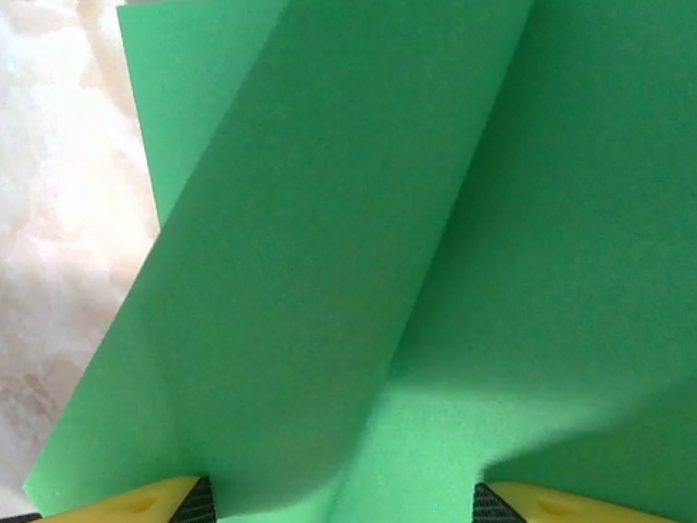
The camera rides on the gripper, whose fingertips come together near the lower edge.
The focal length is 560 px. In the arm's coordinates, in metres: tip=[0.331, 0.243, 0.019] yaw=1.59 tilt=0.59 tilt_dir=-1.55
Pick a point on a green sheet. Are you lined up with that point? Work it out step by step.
Green sheet: pixel (573, 333)
Going straight down, the gripper lands at: (379, 469)
Error right in the picture ≈ 0.027 m
Error up in the picture ≈ 0.036 m
Picture right, in the arm's axes = (cos(yaw), sin(yaw)) = (cos(1.59), sin(1.59)) = (-0.019, 1.000)
Picture up, in the arm's axes = (-sin(yaw), cos(yaw)) = (-1.000, -0.019)
Move = error right · picture right + error up · picture up = 0.027 · (-0.019, 1.000) + 0.036 · (-1.000, -0.019) = (-0.037, 0.026) m
New position = tip + move = (0.331, 0.243) + (-0.037, 0.026) = (0.294, 0.269) m
Distance to move = √((-0.037)² + 0.026²) = 0.045 m
Lined up (within 0.02 m)? 0.045 ≥ 0.02, so no
